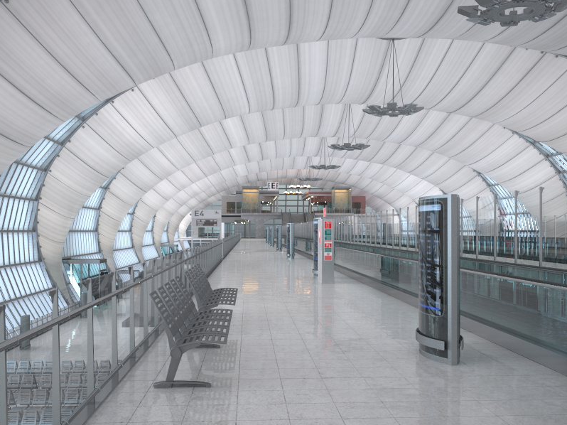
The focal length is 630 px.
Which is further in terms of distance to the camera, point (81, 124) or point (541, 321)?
point (81, 124)

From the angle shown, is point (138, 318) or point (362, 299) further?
point (362, 299)

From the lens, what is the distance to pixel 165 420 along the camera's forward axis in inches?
192

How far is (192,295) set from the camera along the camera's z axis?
46.8 ft

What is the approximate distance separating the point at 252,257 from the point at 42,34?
1551 centimetres

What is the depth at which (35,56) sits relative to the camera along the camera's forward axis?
26397 millimetres

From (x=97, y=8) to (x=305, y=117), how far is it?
39288 mm

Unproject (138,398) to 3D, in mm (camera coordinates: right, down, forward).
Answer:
(-1281, 1639, 5527)

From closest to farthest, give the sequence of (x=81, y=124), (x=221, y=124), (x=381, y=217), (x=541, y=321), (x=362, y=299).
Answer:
(x=541, y=321) < (x=362, y=299) < (x=381, y=217) < (x=81, y=124) < (x=221, y=124)

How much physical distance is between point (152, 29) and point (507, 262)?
21.1 metres

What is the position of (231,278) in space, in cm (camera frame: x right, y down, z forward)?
(-158, 204, 1933)

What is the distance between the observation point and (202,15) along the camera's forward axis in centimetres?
2799

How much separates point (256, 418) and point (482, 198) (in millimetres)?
9426

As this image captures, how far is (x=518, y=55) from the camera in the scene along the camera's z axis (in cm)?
4323

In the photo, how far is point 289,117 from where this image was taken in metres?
63.4

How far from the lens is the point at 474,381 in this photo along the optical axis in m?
6.15

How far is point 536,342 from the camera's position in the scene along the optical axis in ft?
23.7

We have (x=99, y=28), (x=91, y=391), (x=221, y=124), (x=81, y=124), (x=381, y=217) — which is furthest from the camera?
(x=221, y=124)

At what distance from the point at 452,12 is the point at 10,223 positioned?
30.1 metres

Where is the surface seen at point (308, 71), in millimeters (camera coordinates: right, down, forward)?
(1788, -9979, 44837)

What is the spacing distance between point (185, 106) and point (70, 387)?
1652 inches

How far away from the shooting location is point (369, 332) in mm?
9141
